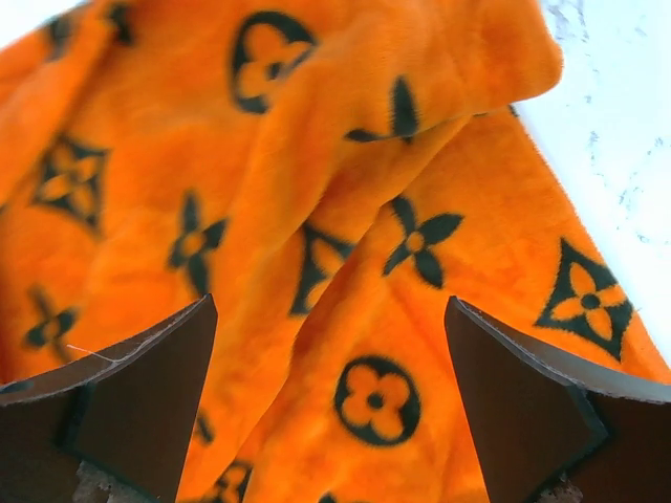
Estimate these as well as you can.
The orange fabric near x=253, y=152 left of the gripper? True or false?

true

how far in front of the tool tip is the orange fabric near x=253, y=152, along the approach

0.083 metres

